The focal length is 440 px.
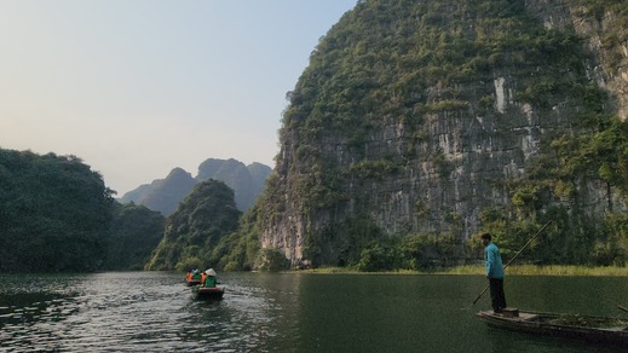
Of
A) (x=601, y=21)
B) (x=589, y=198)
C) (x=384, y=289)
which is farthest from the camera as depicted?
(x=601, y=21)

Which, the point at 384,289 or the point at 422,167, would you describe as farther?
the point at 422,167

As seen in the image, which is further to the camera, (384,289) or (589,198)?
(589,198)

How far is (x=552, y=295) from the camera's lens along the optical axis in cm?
2210

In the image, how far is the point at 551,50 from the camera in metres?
67.2

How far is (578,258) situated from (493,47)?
37556 millimetres

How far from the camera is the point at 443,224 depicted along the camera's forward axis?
63.7 metres

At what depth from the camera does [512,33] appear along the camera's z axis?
7234cm

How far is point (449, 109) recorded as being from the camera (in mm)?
69241

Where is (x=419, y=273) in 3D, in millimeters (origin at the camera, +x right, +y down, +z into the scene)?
(13427, 12236, 55072)

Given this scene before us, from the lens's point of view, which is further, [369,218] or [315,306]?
[369,218]

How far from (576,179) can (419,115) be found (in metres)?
26.6

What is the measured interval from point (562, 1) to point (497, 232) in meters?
46.5

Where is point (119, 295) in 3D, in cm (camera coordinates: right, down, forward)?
(-1199, 740, 2975)

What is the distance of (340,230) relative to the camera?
7234 cm

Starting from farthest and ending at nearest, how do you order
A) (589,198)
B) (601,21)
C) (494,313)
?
(601,21), (589,198), (494,313)

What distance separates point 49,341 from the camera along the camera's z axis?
13986mm

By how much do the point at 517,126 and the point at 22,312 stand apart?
6269cm

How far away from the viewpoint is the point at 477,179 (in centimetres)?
6351

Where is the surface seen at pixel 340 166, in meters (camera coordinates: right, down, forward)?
(4.91, -1.85, 76.72)

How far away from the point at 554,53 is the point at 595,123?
1590 cm

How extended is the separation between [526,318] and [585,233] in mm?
48228

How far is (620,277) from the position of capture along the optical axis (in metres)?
35.6
